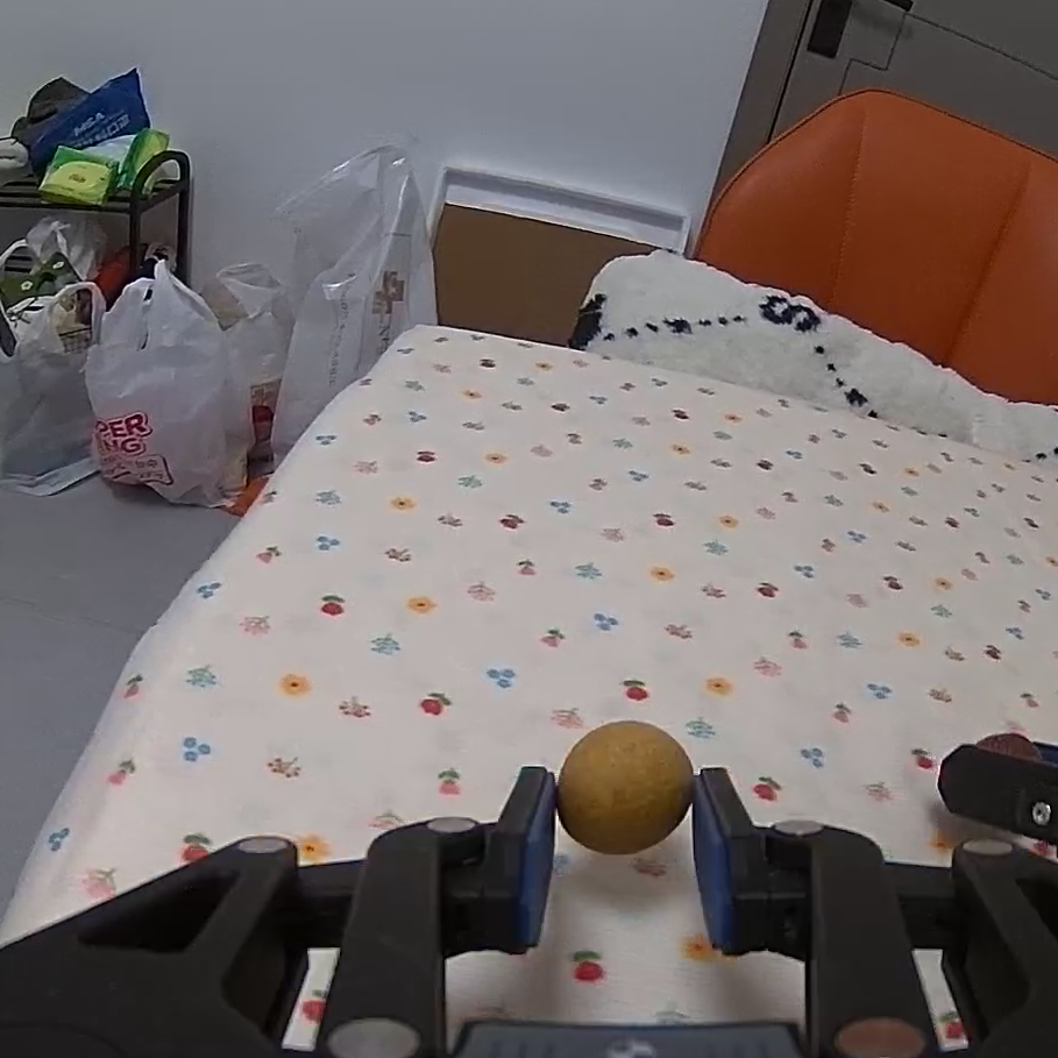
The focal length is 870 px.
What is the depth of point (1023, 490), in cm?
41.7
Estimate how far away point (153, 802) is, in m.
0.174
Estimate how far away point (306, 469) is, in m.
0.283
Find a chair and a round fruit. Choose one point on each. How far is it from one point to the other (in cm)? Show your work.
Chair: pixel (977, 249), depth ≈ 71.0 cm
Round fruit: pixel (624, 790), depth ≈ 15.5 cm
Gap in the image plane ≈ 47.1 cm
Depth gap = 71.0 − 15.5 = 55.5 cm
Total distance = √(gap in the image plane² + depth gap²) = √(47.1² + 55.5²) = 72.8 cm
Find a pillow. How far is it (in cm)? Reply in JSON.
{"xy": [825, 366], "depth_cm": 66.0}
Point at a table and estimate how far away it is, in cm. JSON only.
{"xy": [755, 552], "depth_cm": 31.0}
